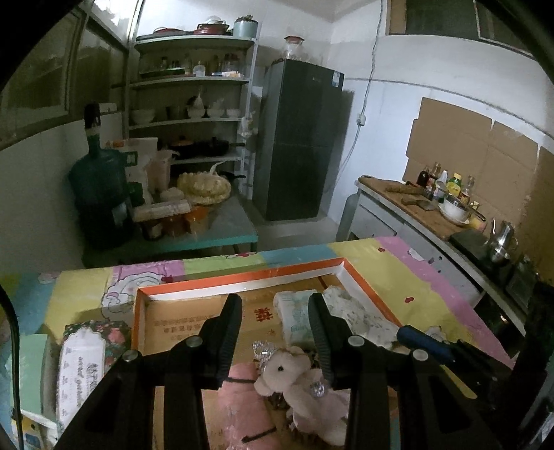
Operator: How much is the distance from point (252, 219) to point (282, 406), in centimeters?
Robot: 195.8 centimeters.
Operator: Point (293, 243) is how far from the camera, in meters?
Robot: 1.866 meters.
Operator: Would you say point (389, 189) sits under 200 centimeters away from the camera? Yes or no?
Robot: Yes.
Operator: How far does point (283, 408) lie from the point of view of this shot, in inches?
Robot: 5.9 inches.
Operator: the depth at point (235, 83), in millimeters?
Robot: 1593 millimeters.
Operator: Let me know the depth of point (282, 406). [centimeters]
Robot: 14.7 centimeters.
